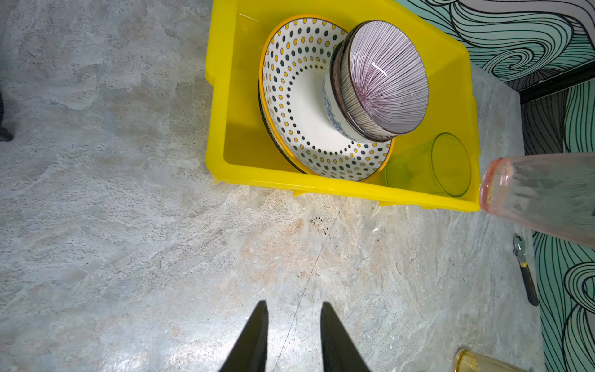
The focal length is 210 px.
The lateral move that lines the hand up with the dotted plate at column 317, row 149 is 34 mm to the right.
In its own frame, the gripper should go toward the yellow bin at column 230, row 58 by 49 mm to the left and 102 mm up.
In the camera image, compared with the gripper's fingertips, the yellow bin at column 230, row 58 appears higher.
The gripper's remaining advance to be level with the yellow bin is 140 mm.
